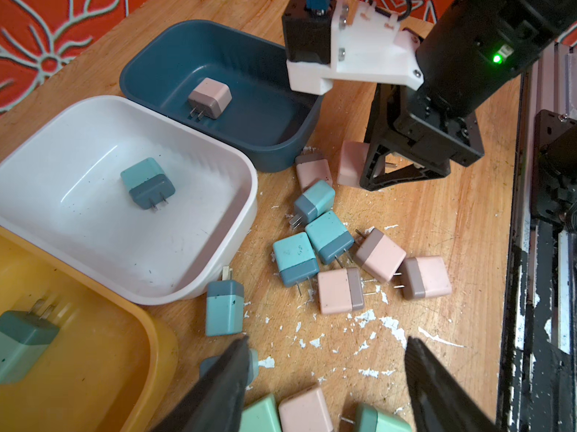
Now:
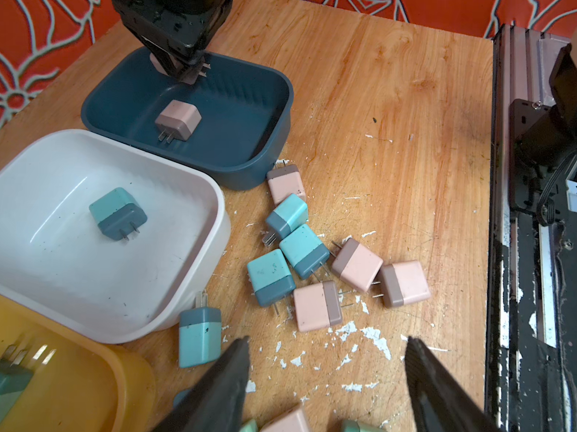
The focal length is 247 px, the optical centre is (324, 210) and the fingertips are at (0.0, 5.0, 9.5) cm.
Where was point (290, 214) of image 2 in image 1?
[318, 199]
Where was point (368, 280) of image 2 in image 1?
[391, 270]
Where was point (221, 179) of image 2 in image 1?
[253, 158]
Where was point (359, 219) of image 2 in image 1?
[383, 211]
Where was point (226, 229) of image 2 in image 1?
[254, 208]
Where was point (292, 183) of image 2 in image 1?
[321, 170]
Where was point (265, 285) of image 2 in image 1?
[290, 265]
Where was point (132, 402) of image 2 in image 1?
[161, 362]
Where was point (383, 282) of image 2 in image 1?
[405, 273]
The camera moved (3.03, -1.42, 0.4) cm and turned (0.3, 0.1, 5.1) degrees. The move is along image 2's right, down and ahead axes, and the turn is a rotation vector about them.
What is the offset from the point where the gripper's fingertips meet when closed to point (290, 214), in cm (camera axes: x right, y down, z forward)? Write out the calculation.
In image 1: (318, 199)
Lens distortion: small
With the camera's turn undone = (318, 199) rotated by (-0.3, -0.1, -5.1) degrees = (317, 201)
Disparity in x = 317 − 290 = 27 px
Pixels from centre = 317 − 324 = -7 px
Depth = (focal length × move right − pixels from centre × move ahead) / disparity = (247 × 3.03 − (-7) × 0.4) / 27 = (748.41 − (-2.8)) / 27 = 751.21 / 27 = 27.8 cm
Right of the camera = (x − centre x) × depth / focal length = (290 − 324) × 27.8 / 247 = -3.8 cm
Down from the camera = (y − centre y) × depth / focal length = (214 − 210) × 27.8 / 247 = 0.5 cm
From the fingertips = (right, down, depth) − fingertips = (-3.8, 0.5, 27.8) − (0.0, 5.0, 9.5) = (-3.8, -4.5, 18.3) cm
Would the fingertips close on that exact spot? no
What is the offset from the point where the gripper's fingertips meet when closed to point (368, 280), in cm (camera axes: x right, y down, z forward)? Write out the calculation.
In image 1: (391, 270)
Lens distortion: small
With the camera's turn undone = (391, 270) rotated by (-0.3, -0.1, -5.1) degrees = (396, 265)
Disparity in x = 396 − 368 = 28 px
Pixels from centre = 396 − 324 = 72 px
Depth = (focal length × move right − pixels from centre × move ahead) / disparity = (247 × 3.03 − 72 × 0.4) / 28 = (748.41 − 28.8) / 28 = 719.61 / 28 = 25.7 cm
Right of the camera ≈ 4.6 cm
Down from the camera ≈ 6.8 cm
From the fingertips = (right, down, depth) − fingertips = (4.6, 6.8, 25.7) − (0.0, 5.0, 9.5) = (4.6, 1.8, 16.2) cm
Would the fingertips close on that exact spot? no
